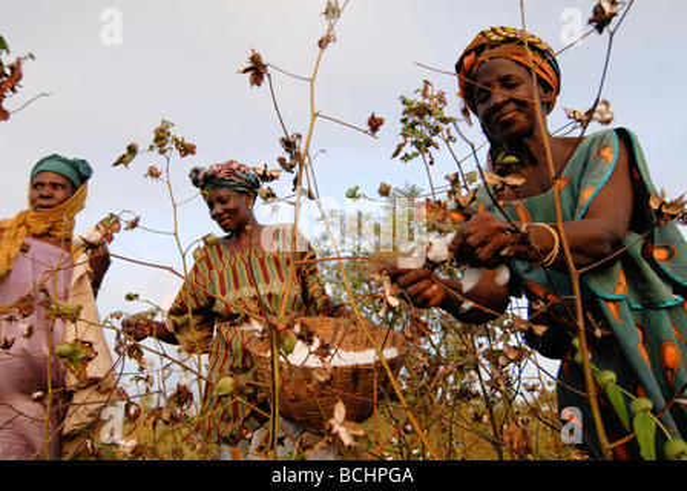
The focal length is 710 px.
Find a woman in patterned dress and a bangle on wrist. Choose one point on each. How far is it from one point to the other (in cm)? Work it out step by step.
Woman in patterned dress: at (236, 293), depth ≈ 250.4 cm
Bangle on wrist: at (539, 250), depth ≈ 110.4 cm
Gap in the image plane ≈ 70.1 cm
Depth gap = 250.4 − 110.4 = 140.0 cm
Straight-line distance = √(gap in the image plane² + depth gap²) = √(70.1² + 140.0²) = 156.6 cm
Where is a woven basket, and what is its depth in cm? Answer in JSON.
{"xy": [341, 379], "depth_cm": 173.4}
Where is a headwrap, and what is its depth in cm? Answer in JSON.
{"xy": [509, 51], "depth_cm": 156.4}
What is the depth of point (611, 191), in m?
1.390
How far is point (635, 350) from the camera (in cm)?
135.3
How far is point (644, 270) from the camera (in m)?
1.409
